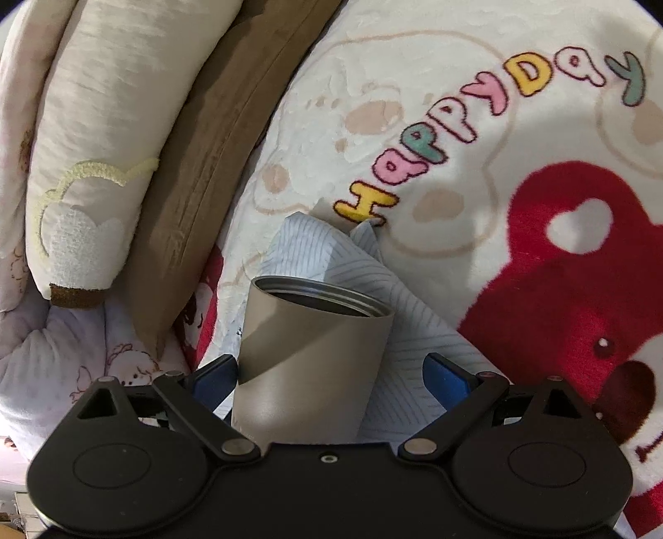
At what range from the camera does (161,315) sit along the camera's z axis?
36.1cm

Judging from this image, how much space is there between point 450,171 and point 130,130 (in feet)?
0.878

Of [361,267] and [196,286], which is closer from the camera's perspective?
[361,267]

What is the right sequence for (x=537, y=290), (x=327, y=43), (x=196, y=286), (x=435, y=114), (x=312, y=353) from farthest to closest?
(x=196, y=286) > (x=327, y=43) > (x=435, y=114) > (x=537, y=290) > (x=312, y=353)

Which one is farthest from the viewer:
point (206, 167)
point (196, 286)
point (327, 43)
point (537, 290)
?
point (196, 286)

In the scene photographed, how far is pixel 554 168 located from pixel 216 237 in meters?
0.348

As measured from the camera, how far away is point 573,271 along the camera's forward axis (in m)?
0.128

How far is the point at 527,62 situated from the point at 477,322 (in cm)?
17.6

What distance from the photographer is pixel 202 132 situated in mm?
258

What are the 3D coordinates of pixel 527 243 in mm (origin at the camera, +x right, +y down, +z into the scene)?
(109, -25, 145)

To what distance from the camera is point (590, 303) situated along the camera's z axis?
0.121m

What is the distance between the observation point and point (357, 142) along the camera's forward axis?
0.726 ft

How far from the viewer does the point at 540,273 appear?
141 millimetres

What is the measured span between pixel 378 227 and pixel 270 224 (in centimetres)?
11.6

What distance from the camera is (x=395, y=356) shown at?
6.63 inches

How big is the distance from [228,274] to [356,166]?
0.184 m

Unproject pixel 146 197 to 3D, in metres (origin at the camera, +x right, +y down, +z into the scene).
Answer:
(-0.207, -0.102, 0.288)

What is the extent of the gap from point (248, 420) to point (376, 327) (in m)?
0.069

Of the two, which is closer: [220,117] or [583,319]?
[583,319]

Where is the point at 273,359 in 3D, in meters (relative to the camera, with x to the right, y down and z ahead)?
(-0.022, 0.027, 0.115)

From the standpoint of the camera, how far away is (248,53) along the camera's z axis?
220 millimetres

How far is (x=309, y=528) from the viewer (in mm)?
38

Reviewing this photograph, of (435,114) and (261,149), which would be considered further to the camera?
(261,149)
